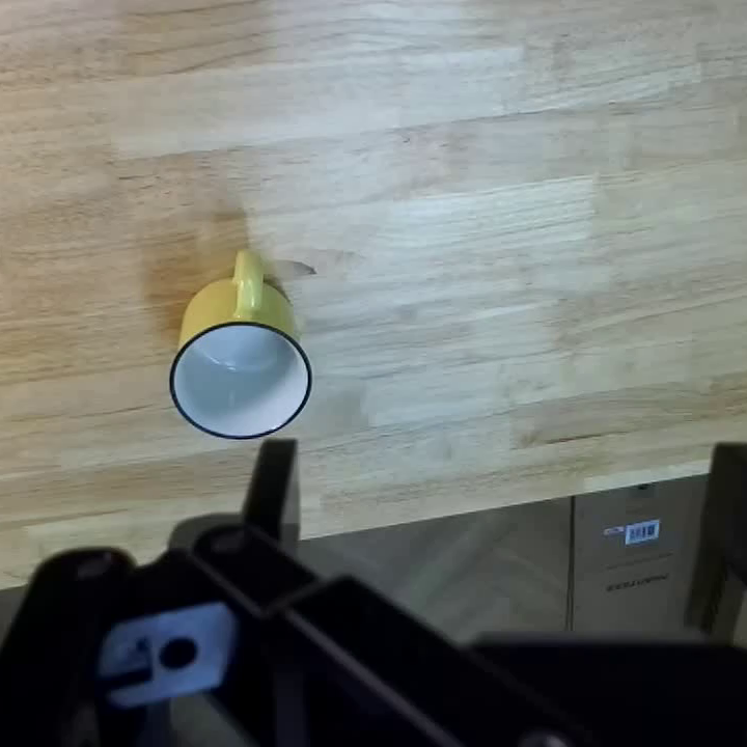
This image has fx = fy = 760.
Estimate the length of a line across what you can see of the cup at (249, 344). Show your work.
Real span: about 8.9 cm
Edge pixels: (171, 367), (295, 331)
Apparent span = sqrt((295 - 171)^2 + (367 - 331)^2) = 129 px
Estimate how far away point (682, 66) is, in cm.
53.7
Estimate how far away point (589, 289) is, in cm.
62.6
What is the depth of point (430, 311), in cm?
61.4
